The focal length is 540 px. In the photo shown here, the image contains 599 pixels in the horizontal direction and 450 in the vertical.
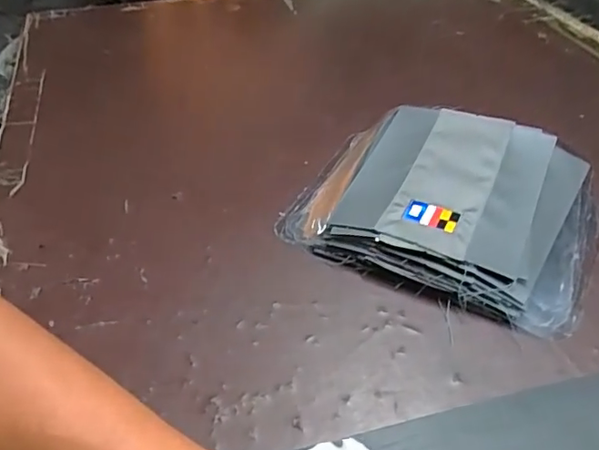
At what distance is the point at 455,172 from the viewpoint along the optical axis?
561 mm

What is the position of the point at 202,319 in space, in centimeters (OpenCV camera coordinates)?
(-8.1, 7.8, 45.5)

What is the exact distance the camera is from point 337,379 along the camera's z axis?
0.41 m

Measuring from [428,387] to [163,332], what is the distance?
8.42 inches

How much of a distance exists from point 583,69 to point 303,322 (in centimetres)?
64.0

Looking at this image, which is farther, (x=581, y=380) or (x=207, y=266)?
(x=207, y=266)

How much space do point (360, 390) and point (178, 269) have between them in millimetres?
206

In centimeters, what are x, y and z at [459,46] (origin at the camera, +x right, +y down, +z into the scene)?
(26.1, -29.1, 87.8)

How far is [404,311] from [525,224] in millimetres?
150

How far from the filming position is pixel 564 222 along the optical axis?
0.52m

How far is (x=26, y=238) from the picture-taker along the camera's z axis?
0.53 meters

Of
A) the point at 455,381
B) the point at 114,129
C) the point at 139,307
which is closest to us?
the point at 455,381

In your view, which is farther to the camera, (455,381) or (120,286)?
(120,286)

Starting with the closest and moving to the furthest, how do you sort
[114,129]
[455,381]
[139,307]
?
[455,381] < [139,307] < [114,129]

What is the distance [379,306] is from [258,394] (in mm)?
128

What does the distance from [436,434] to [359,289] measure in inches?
5.57

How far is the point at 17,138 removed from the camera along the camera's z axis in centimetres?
67.5

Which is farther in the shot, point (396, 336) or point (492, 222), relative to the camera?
point (492, 222)

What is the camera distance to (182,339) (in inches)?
17.42

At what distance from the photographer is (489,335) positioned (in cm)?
44.5

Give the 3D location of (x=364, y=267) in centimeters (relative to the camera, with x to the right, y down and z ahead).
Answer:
(5.9, 3.8, 49.1)

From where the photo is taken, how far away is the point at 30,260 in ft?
1.67

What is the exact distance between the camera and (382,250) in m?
0.48
